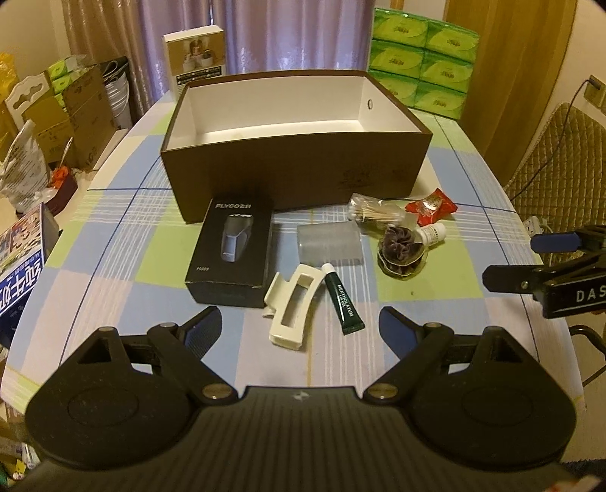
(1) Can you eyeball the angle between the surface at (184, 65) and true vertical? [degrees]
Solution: 1°
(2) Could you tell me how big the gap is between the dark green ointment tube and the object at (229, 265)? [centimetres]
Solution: 6.1 cm
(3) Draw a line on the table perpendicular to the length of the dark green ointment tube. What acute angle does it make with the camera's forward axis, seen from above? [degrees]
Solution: 65°
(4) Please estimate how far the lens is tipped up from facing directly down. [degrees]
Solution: 38°
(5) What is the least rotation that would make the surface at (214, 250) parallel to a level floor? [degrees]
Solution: 3°
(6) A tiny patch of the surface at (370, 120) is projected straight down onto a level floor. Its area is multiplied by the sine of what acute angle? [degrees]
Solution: 0°
